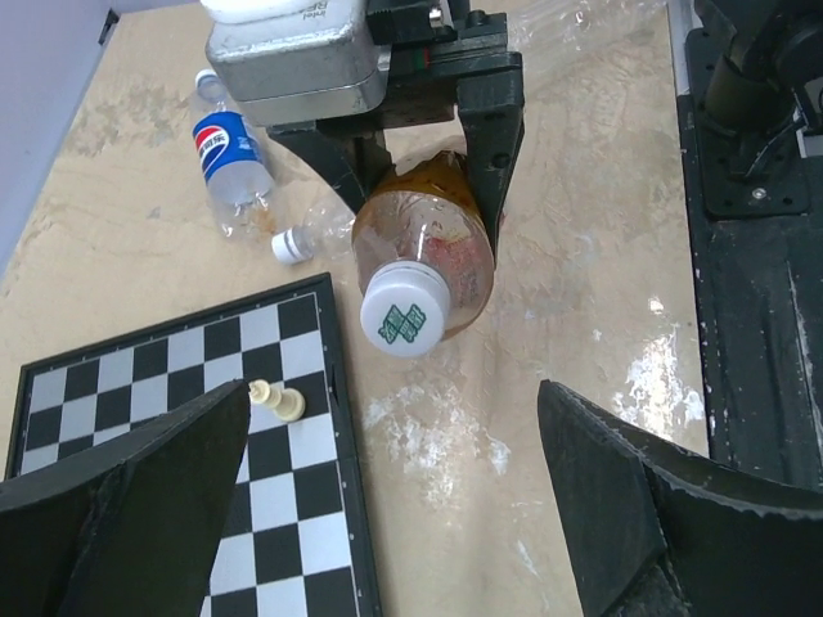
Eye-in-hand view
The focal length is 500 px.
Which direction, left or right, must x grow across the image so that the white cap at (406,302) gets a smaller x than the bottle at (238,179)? Left.
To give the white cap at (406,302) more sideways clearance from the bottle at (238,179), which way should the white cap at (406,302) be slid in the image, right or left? Right.
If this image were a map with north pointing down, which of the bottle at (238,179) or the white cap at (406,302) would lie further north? The white cap.
